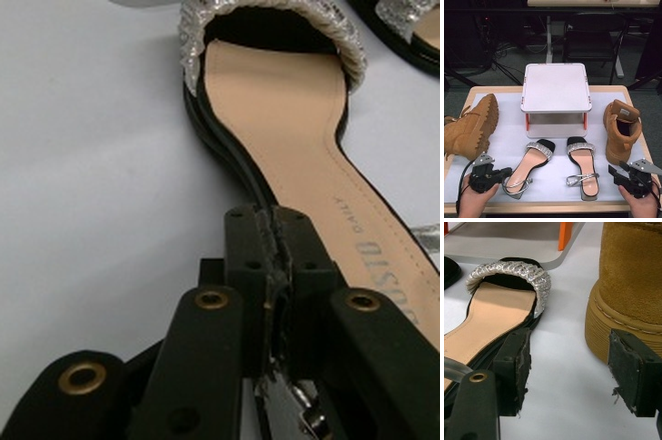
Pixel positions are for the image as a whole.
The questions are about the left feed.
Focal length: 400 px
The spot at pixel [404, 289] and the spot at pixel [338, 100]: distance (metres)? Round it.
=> It's about 0.12 m.
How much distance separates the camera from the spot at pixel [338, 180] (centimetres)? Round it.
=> Depth: 15 cm.
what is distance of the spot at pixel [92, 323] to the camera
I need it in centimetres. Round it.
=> Roughly 13 cm from the viewpoint.
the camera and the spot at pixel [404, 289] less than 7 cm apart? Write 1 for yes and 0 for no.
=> 0
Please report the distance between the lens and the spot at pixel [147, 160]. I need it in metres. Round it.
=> Around 0.17 m.
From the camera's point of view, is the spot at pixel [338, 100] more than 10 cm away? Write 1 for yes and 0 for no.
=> 1
